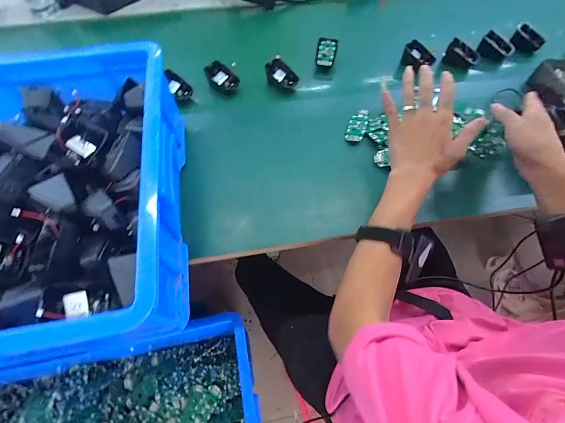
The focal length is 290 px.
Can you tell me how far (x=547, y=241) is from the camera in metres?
0.356

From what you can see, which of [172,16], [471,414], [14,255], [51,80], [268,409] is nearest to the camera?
[471,414]

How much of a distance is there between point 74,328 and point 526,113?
594 mm

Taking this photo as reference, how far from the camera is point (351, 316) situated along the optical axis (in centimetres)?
33.2

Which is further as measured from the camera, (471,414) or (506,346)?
(506,346)

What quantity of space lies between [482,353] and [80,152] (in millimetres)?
558

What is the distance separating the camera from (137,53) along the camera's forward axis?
0.412 metres

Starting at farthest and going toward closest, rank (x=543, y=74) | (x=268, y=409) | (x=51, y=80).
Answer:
1. (x=268, y=409)
2. (x=543, y=74)
3. (x=51, y=80)

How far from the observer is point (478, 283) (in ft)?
3.855

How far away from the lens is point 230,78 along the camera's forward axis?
1.920 feet

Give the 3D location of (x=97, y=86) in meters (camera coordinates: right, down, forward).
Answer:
(-0.284, -0.192, 0.442)

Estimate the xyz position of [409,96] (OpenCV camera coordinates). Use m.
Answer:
(0.183, -0.166, 0.416)

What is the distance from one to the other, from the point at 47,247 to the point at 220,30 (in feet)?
2.718

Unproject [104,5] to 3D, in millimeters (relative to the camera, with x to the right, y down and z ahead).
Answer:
(-469, -543, 758)

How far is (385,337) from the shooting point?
0.260 m

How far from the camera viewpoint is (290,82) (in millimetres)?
583

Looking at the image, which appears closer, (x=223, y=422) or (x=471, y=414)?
(x=471, y=414)

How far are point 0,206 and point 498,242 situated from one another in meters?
1.440

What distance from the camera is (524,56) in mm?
660

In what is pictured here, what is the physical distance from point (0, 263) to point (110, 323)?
0.578ft

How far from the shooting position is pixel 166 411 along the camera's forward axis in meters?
0.532

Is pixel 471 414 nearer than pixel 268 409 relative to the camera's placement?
Yes

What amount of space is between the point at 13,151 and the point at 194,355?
467 mm
